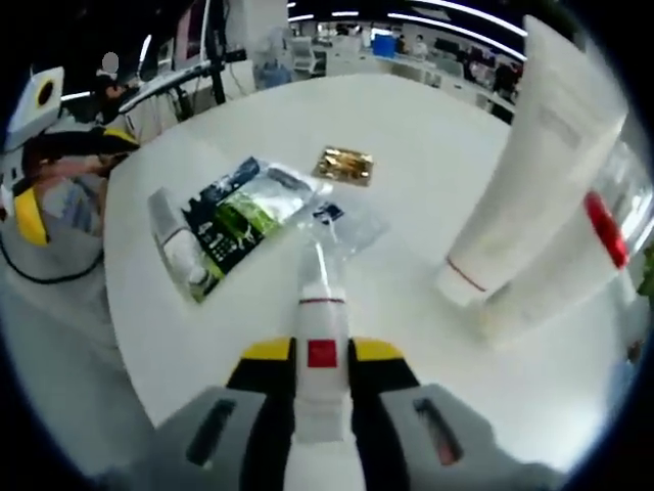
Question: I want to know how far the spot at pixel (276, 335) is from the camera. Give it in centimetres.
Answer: The spot at pixel (276, 335) sits about 12.9 cm away.

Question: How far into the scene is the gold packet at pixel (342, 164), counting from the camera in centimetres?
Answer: It's roughly 24.0 cm from the lens.

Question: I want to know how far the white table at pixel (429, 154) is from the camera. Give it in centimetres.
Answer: Approximately 26.9 cm.

